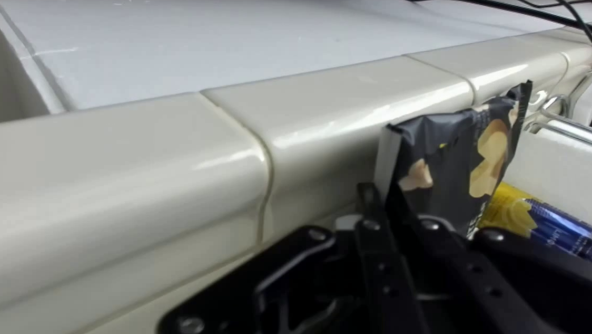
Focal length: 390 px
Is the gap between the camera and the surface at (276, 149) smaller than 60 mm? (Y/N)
N.
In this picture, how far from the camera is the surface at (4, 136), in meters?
Around 0.117 m.
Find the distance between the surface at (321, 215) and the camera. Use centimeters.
It's 17.4 cm away.
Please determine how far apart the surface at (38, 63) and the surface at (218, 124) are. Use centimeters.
They're about 14.9 cm apart.
